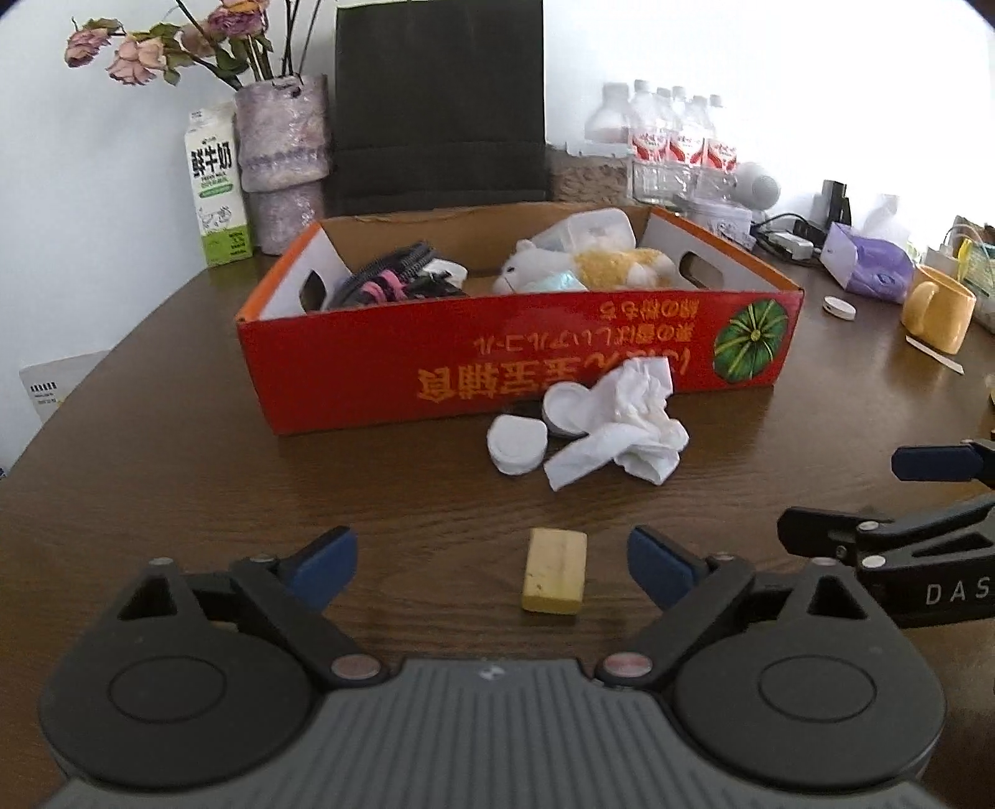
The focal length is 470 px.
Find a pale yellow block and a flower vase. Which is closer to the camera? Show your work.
Pale yellow block: at (558, 554), depth ≈ 16.7 cm
Flower vase: at (281, 116), depth ≈ 43.4 cm
Comparison: 16.7 < 43.4
Answer: pale yellow block
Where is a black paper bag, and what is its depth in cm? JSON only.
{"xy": [440, 116], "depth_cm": 46.8}
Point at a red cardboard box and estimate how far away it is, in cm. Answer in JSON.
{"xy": [409, 361], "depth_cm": 22.6}
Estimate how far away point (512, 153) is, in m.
0.494
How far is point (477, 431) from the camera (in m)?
0.245
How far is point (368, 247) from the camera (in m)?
0.400
